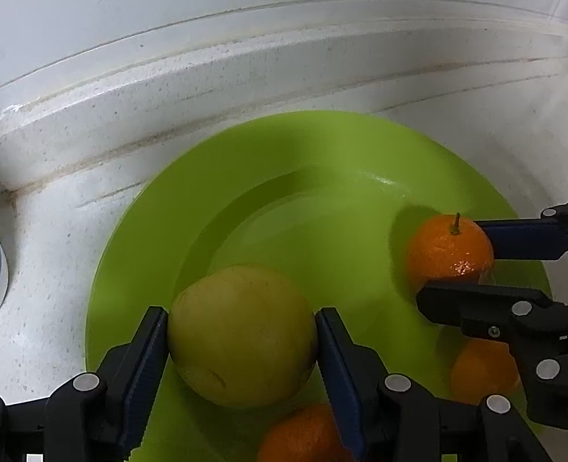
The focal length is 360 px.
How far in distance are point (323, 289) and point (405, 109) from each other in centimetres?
15.1

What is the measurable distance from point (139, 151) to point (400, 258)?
15.3cm

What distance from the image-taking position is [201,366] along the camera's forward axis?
3.74 inches

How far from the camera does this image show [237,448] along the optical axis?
0.11 m

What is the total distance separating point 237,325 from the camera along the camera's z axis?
9.6 centimetres

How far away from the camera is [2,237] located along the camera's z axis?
5.98 inches

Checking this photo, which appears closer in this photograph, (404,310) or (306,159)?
(404,310)

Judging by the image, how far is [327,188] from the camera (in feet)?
0.59

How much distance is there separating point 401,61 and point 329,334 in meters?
0.22

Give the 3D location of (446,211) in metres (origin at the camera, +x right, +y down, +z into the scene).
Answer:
(0.087, -0.010, 0.175)

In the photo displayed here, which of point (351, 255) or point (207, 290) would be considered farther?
point (351, 255)

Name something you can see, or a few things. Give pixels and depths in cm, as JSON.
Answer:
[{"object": "yellow fruit", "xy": [242, 334], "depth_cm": 9.6}, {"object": "green plate", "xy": [142, 237], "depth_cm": 14.2}]

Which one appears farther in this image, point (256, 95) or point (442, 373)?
point (256, 95)

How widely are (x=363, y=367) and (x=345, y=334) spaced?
0.054ft

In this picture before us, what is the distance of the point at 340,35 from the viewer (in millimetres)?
194

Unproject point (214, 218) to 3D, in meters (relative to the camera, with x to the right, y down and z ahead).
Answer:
(-0.031, -0.006, 0.157)

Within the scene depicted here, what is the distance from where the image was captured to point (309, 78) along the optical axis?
213mm

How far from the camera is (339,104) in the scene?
0.732 feet
